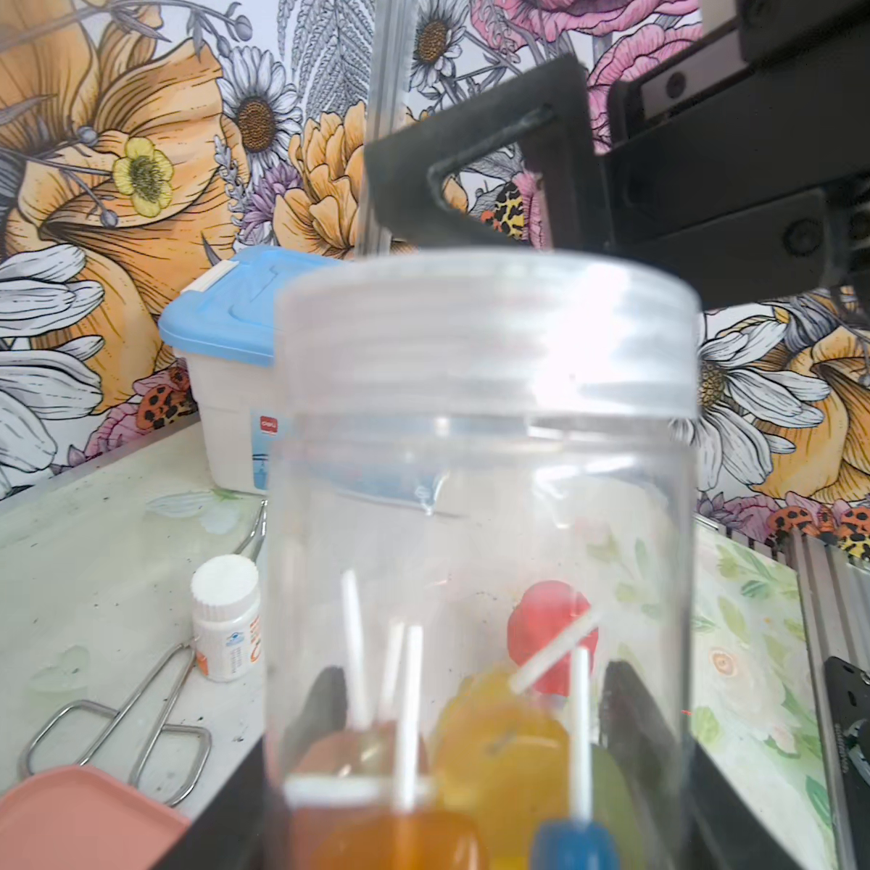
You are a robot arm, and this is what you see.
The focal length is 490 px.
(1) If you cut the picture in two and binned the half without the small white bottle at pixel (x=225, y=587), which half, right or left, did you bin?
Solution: Right.
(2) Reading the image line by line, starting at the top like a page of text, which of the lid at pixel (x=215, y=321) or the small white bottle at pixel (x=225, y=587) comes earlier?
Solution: The lid.
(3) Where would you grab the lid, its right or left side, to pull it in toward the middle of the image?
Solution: Right.
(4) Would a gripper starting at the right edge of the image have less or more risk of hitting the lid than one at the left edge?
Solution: Less.
